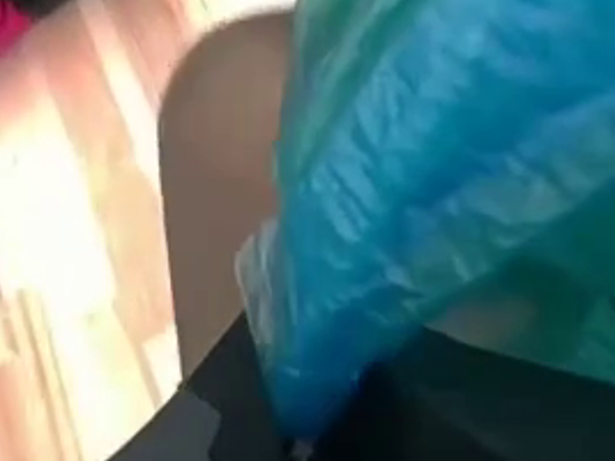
The depth of the teal bag located at column 282, row 395 is 8.1 cm.
The depth of the spot at pixel column 5, row 388 is 45.7 cm.
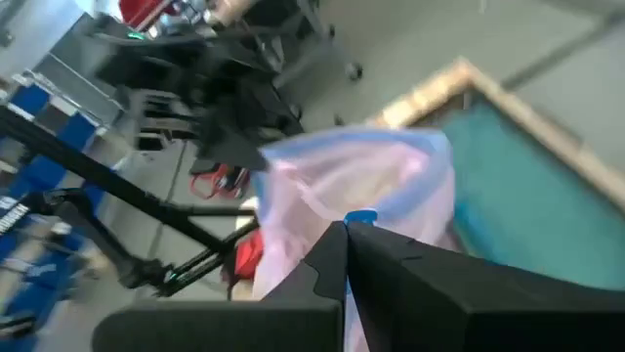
The depth of the spot at pixel column 295, row 23 is 285.3 cm.
The depth of the spot at pixel column 219, row 310 is 3.7 cm.
